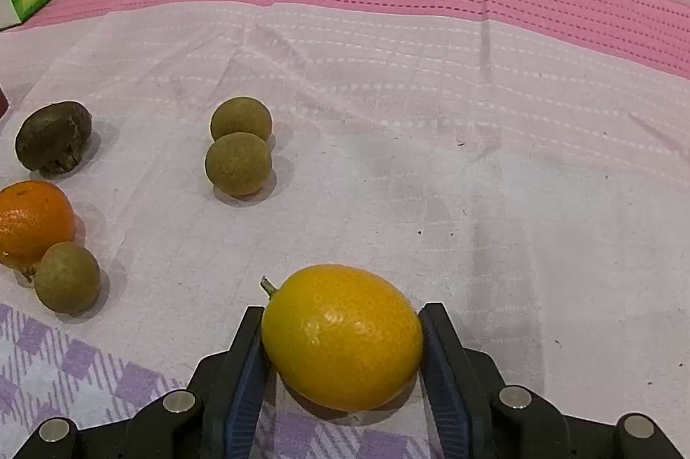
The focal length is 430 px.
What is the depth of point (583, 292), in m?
0.128
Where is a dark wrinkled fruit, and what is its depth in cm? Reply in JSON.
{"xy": [54, 136], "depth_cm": 16.3}
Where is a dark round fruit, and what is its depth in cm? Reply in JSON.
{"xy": [237, 164], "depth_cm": 15.1}
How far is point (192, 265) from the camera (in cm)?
14.4
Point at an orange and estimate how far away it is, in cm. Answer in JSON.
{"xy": [30, 217], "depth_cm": 12.6}
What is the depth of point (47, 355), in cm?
12.0
